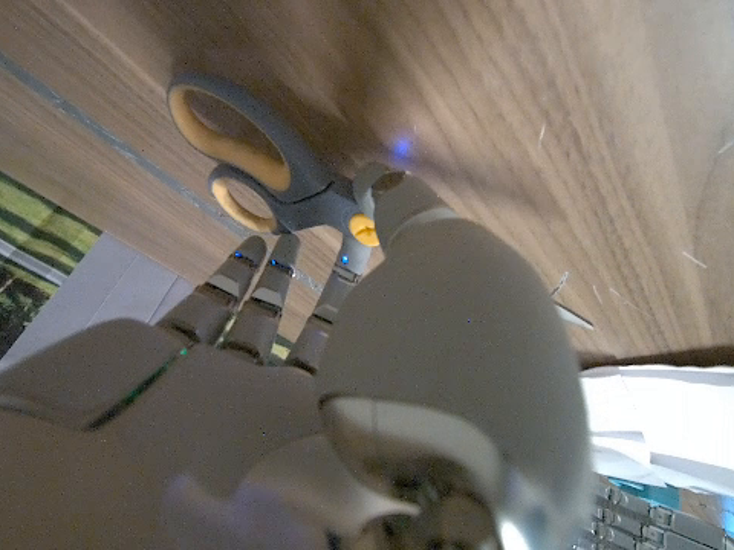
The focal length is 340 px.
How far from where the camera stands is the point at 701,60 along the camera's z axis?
98 millimetres

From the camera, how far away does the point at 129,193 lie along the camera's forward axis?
289mm

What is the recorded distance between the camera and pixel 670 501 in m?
0.53

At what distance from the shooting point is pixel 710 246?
14.6 cm

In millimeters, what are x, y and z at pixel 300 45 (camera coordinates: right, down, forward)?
(-25, -78, 127)

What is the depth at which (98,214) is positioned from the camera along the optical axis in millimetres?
363

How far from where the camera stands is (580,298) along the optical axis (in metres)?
0.20

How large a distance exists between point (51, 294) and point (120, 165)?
24.4 cm

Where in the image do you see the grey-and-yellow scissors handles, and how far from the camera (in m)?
[251, 145], 0.159 m

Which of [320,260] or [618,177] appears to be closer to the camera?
[618,177]

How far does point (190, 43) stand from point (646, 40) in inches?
6.20

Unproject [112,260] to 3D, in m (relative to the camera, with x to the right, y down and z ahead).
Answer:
(-0.332, -0.017, 0.423)

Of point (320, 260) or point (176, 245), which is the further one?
point (176, 245)

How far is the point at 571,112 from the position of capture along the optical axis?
0.388 feet

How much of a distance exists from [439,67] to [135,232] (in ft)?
1.27

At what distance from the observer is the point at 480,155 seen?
14.3 centimetres

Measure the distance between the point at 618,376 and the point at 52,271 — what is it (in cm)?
57.0

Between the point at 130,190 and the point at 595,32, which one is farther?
the point at 130,190
